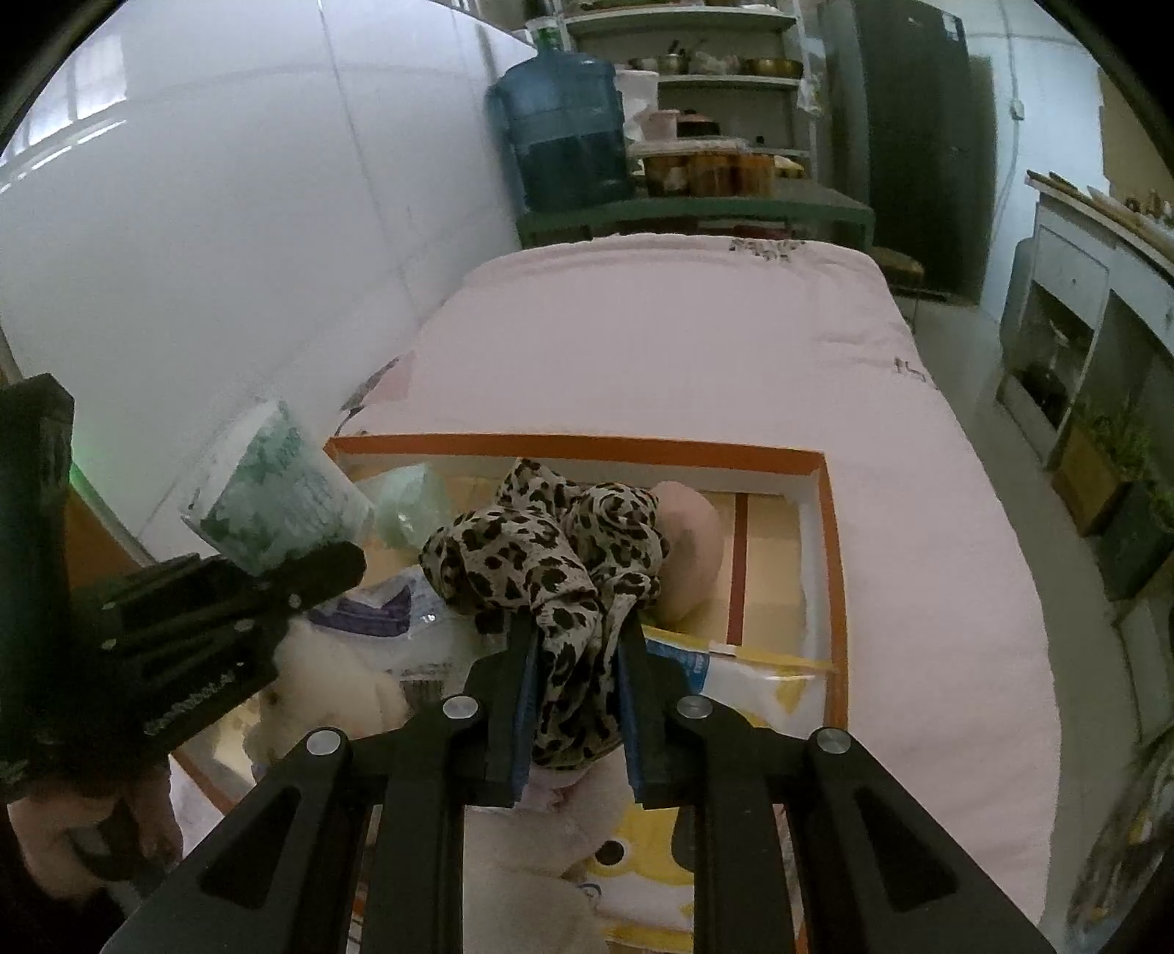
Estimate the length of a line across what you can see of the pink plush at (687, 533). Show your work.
Physical size: about 5.1 cm
Opposite edges: (685, 485), (692, 613)
Apparent size = sqrt((692 - 685)^2 + (613 - 485)^2) = 128 px
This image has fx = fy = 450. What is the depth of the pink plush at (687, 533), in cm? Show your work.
Depth = focal length * physical size / apparent size = 450 * 5.1 / 128 = 17.9 cm
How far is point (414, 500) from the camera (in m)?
0.19
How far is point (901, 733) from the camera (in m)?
0.13
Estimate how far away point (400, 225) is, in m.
0.48
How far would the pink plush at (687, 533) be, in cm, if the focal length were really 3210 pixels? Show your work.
Depth = focal length * physical size / apparent size = 3210 * 5.1 / 128 = 127.9 cm
